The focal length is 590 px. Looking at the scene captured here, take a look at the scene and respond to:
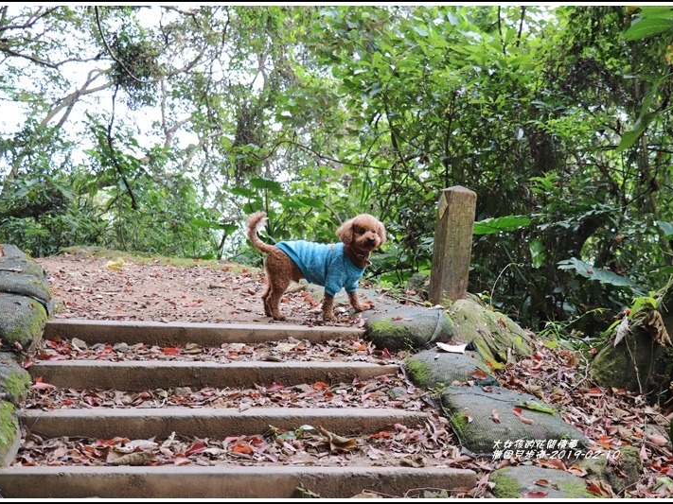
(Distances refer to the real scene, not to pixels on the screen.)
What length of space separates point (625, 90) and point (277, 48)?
6.28m

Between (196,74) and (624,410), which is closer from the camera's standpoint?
(624,410)

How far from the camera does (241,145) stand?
975 centimetres

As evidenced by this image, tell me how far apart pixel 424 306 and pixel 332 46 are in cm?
419

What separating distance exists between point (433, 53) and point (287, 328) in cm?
432

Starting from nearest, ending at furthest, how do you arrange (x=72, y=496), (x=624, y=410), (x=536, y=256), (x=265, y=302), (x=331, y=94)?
(x=72, y=496) → (x=624, y=410) → (x=265, y=302) → (x=536, y=256) → (x=331, y=94)

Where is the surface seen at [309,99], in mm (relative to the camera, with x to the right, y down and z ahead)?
(-370, -2129, 8198)

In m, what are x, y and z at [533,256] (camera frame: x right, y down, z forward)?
(2.31, 0.06, 6.85)

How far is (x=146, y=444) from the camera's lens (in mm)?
3091

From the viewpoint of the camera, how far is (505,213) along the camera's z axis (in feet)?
24.6

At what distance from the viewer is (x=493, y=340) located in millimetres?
4639

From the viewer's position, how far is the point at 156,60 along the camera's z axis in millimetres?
9287

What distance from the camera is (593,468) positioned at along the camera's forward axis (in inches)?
121

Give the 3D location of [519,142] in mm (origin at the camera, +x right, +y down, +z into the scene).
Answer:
(2310, -1388, 7397)

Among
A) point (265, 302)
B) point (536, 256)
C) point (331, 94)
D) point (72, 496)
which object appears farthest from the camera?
point (331, 94)

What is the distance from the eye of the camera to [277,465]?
116 inches

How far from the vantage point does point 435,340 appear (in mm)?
4331

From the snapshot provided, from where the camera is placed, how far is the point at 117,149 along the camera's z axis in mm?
9965

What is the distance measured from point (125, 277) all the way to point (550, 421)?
5.23m

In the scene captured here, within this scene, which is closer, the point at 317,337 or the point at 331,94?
the point at 317,337

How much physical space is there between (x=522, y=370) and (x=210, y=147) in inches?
425

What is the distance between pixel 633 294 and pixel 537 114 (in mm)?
2533
